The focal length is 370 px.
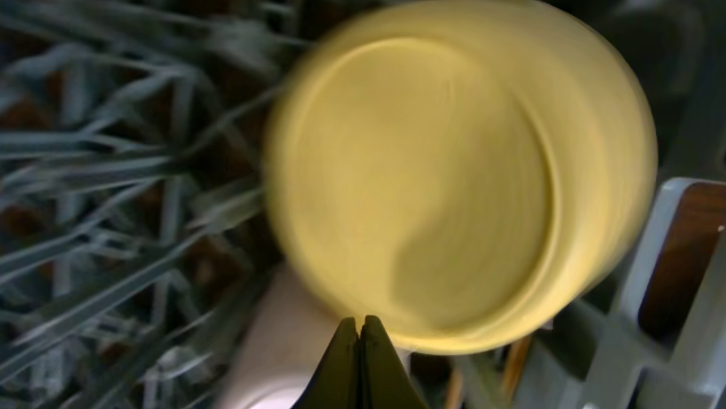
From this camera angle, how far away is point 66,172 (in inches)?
7.49

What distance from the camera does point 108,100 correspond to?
0.185 m

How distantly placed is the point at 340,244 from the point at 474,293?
0.144ft

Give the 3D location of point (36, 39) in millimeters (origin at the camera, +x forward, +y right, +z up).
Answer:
(183, -162, 82)

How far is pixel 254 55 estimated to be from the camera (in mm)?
182

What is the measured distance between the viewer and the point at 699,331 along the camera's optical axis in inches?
4.41

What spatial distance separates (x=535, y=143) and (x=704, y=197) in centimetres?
17.5

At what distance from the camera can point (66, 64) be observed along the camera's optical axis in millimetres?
182

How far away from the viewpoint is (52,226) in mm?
192

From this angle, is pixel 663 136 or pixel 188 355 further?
pixel 188 355

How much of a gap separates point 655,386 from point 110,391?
260 mm

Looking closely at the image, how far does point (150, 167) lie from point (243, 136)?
0.165 ft

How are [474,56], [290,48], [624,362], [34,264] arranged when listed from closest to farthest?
1. [474,56]
2. [624,362]
3. [290,48]
4. [34,264]

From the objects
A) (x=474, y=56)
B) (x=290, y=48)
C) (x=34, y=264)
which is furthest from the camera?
(x=34, y=264)

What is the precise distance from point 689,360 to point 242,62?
0.212m

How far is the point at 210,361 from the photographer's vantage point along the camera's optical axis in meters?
0.208

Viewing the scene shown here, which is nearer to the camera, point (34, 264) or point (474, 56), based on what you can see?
point (474, 56)

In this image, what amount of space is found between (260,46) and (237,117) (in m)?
0.036

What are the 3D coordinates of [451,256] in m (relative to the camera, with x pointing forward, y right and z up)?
(0.113, 0.027, -0.016)

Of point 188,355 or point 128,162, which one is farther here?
point 188,355

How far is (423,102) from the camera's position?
106mm

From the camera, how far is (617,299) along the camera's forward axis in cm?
14.4

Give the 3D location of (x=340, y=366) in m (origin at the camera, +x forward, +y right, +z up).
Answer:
(0.068, -0.004, -0.030)
